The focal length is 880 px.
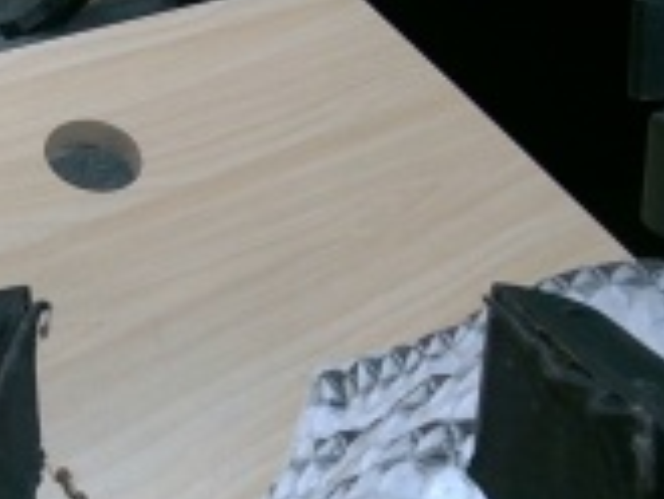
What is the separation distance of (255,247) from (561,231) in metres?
0.192

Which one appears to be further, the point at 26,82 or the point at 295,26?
the point at 295,26

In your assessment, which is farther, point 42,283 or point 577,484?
point 42,283

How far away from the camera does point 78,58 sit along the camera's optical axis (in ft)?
1.533

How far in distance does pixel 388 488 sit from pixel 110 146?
13.25 inches

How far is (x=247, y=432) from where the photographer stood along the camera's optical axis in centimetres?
36.4

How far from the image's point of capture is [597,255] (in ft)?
1.716

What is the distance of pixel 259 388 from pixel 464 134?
0.238 metres

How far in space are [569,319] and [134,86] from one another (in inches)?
16.06

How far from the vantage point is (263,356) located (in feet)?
1.286

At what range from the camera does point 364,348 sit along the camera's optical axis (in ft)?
1.364

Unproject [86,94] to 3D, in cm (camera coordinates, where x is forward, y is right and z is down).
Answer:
(45.2, -13.0, -8.2)

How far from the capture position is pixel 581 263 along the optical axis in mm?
513

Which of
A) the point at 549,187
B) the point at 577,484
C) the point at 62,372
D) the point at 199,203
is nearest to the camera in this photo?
the point at 577,484

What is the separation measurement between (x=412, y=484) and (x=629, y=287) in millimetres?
76

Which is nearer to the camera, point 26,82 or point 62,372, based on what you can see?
point 62,372

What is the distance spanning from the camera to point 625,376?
0.270 feet

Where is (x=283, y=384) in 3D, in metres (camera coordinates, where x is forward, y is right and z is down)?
(0.387, -0.023, 0.060)

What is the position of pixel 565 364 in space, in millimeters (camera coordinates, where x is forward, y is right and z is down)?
(87, 22, 11)

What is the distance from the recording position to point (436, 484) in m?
0.150

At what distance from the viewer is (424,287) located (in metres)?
0.456

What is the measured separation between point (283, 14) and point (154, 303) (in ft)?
0.821

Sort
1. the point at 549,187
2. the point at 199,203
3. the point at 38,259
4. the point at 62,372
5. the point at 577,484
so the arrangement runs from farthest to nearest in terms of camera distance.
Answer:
the point at 549,187
the point at 199,203
the point at 38,259
the point at 62,372
the point at 577,484
